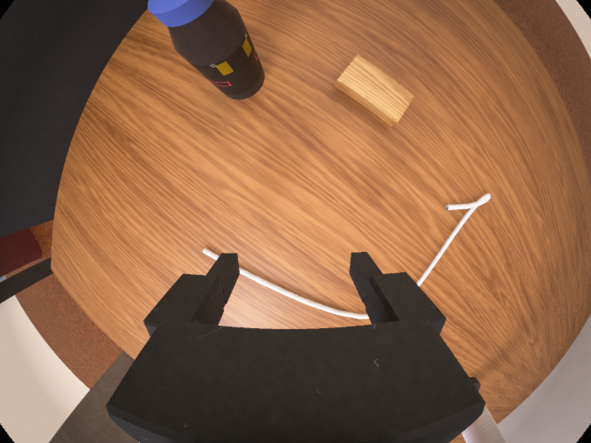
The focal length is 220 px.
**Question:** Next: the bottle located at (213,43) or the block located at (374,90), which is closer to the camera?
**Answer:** the bottle

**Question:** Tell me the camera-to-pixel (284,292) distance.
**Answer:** approximately 20.7 cm

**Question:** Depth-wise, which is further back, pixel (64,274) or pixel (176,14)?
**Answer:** pixel (64,274)

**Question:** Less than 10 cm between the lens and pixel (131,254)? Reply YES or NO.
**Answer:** NO

